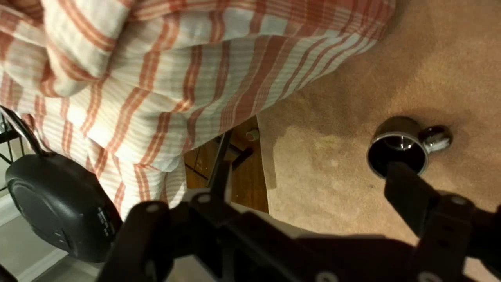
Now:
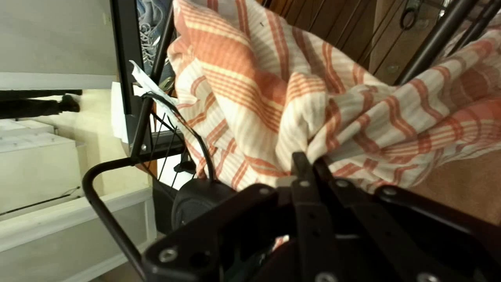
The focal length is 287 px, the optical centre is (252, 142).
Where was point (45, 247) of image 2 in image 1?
out of view
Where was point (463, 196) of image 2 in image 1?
[345, 110]
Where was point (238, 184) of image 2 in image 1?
[70, 150]
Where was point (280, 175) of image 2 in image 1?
out of view
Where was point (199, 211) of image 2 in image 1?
[26, 190]
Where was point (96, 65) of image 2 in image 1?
out of view
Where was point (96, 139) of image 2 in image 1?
hidden
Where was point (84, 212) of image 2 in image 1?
hidden
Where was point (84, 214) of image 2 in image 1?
hidden
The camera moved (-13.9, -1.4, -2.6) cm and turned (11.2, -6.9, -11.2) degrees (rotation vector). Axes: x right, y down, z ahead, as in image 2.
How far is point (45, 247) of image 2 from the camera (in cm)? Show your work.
Match in image 1: out of view, so can't triangulate
Depth by eye ≈ 189.4 cm
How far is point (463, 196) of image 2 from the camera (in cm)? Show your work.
Match in image 1: (345, 110)
Lens distortion: small
With the camera's turn undone = (345, 110) rotated by (-11.2, 6.9, 11.2) degrees = (384, 189)
Shift in x = 384 − 463 = -79 px
Pixels from centre = 384 − 252 = 132 px
Depth = (focal length × move right − pixels from centre × move ahead) / shift = (287 × (-13.9) − 132 × (-2.6)) / (-79) = (-3989.3 − (-343.2)) / (-79) = -3646.1 / (-79) = 46.2 cm
